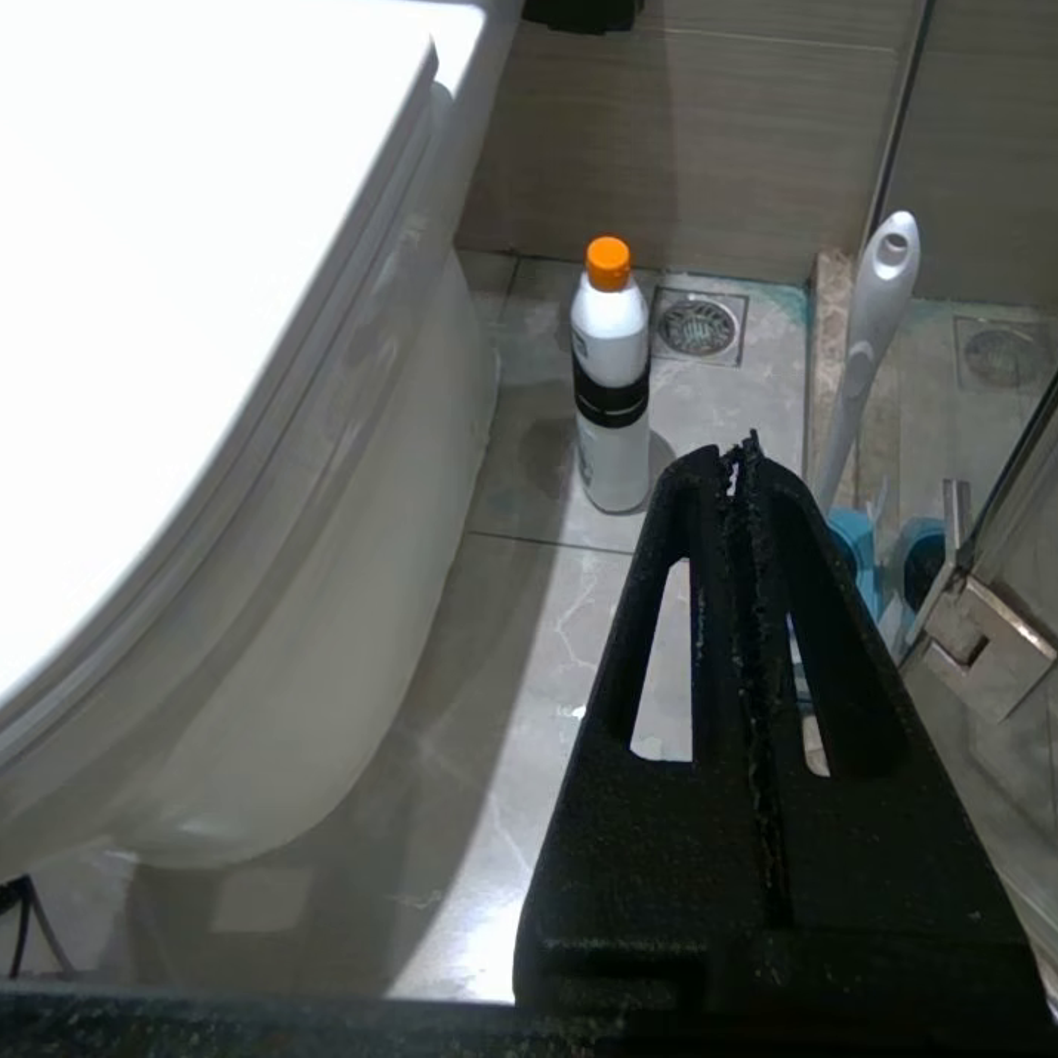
Tell me the width of the cleaner located at (611, 379) in the real world. Reply in plain English.
Answer:
For the cleaner located at (611, 379), the width is 62 mm.
Tell me the distance between the cleaner located at (611, 379) and the metal hinge located at (993, 645). Reply in plain English.
Answer:
Measured in 3D, the distance from the cleaner located at (611, 379) to the metal hinge located at (993, 645) is 379 mm.
Give the depth of the cleaner located at (611, 379) relative to the camera. Reply in plain English.
Answer:
In this image, the depth of the cleaner located at (611, 379) is roughly 748 mm.
Please tell me the depth of the metal hinge located at (993, 645) as seen from the camera. Reply in plain English.
Answer:
Measured from the camera, the metal hinge located at (993, 645) is 475 mm away.
